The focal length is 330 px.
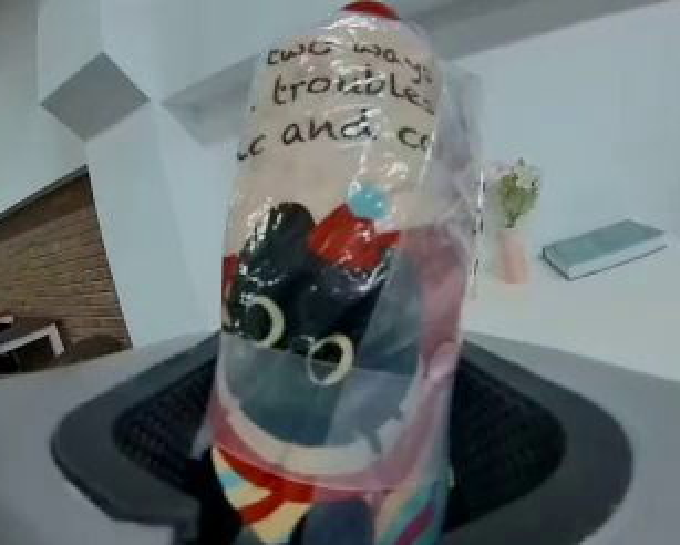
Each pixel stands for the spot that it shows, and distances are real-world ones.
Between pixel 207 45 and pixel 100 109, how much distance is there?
445 mm

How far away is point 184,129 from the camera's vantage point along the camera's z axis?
0.94m

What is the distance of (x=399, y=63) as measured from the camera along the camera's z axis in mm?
80

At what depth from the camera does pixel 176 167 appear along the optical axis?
910mm

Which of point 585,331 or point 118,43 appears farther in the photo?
point 118,43

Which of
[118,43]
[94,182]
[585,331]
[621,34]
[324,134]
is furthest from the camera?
[94,182]

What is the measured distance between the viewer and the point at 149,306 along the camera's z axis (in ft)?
3.46

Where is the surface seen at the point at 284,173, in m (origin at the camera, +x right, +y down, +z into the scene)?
(-0.014, -0.024, 0.080)

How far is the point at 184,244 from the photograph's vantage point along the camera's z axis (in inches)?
36.57

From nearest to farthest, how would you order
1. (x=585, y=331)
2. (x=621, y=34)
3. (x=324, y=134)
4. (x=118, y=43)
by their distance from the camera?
(x=324, y=134) < (x=585, y=331) < (x=621, y=34) < (x=118, y=43)

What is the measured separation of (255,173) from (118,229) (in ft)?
3.89

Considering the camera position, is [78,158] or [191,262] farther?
[78,158]

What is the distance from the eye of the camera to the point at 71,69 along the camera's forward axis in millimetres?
708

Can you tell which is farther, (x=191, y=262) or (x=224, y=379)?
(x=191, y=262)

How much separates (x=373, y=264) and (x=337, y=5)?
82.4 centimetres

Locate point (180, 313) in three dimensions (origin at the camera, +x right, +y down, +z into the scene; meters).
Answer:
(-0.487, 0.144, 1.004)

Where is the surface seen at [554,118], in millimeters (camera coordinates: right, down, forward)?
(557, -357, 703)

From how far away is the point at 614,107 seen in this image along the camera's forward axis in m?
0.65

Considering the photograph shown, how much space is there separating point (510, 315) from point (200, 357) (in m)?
0.66

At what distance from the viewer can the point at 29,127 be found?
117.2 centimetres

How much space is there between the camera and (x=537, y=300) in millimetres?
652

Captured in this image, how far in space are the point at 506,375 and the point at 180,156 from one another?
1.07 metres

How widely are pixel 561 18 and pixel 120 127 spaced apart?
136.4 centimetres
